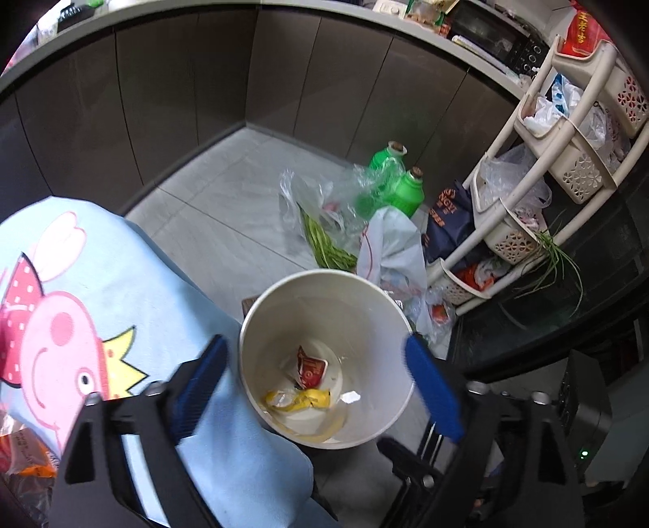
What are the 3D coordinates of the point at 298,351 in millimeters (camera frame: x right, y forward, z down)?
(-36, 440, 144)

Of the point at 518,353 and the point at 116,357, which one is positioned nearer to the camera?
the point at 116,357

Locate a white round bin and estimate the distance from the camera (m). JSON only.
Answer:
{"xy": [324, 308], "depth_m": 0.362}

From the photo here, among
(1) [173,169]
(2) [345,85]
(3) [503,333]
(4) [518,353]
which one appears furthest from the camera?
(1) [173,169]

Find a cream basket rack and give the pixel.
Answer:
(568,171)

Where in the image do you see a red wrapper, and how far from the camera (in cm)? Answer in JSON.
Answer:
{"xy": [310, 367], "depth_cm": 43.9}

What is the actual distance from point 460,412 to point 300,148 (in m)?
1.328

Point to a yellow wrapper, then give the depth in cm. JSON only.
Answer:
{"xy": [302, 399], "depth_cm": 40.8}

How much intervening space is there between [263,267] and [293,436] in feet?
2.166

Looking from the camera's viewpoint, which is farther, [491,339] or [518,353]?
[491,339]

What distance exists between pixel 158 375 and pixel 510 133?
956mm

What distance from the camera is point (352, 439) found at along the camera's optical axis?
215mm

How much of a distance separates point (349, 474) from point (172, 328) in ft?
2.337

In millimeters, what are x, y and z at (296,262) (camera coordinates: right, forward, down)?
(-73, 848, -35)

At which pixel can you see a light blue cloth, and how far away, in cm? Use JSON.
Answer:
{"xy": [121, 293], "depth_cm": 13.0}

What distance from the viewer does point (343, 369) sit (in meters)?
0.432

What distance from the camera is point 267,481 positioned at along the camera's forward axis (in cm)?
10.2

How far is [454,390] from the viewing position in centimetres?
7.1

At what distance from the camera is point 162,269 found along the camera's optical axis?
150mm

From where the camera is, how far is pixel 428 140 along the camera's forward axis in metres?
0.861

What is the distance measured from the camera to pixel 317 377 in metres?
0.435

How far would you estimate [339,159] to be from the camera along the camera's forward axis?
3.751ft
